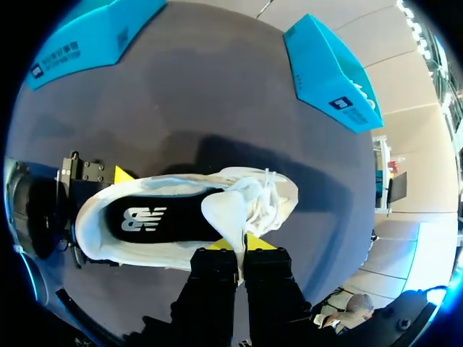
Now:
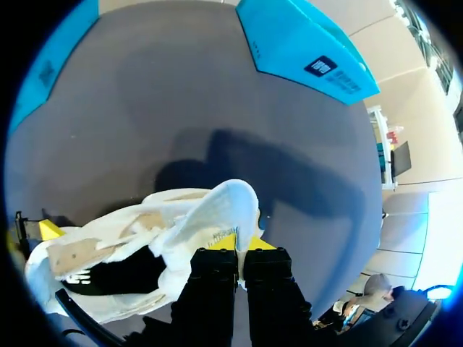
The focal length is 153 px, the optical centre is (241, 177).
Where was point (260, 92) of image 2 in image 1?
[296, 115]
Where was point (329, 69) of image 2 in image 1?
[346, 105]
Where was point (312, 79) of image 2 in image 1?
[333, 111]
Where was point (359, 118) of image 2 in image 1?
[364, 146]
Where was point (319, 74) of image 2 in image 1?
[338, 108]
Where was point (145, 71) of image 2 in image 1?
[223, 76]
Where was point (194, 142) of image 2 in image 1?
[255, 140]
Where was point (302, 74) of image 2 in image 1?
[327, 106]
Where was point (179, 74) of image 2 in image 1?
[247, 88]
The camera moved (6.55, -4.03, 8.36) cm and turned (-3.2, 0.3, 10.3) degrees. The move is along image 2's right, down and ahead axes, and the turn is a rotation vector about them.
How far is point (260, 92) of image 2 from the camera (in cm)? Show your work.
In image 1: (296, 115)
Lens distortion: too large to triangulate
Depth ≈ 21.9 cm
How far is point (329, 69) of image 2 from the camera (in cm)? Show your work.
In image 1: (346, 105)
Lens distortion: too large to triangulate
Depth ≈ 20.4 cm
